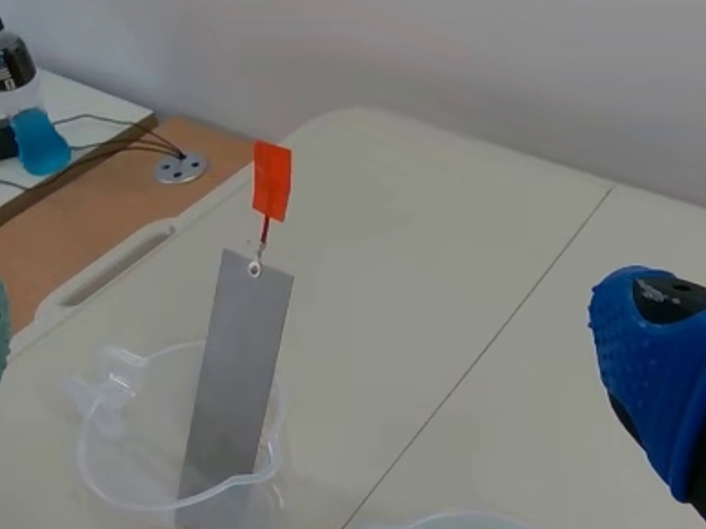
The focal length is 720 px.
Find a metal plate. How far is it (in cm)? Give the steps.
Position in the image: (174, 171)
Edge pixels: (153, 173), (209, 163)
Span in the image = √((209 - 153)² + (173 - 163)²) = 57 px
True span ≈ 8.1 cm
Distance from the camera = focal length · true span / span in the image = 720 · 8.1 / 57 = 102.3 cm
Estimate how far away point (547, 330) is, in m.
0.47
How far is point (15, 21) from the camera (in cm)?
126.9
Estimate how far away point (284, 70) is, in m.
0.94
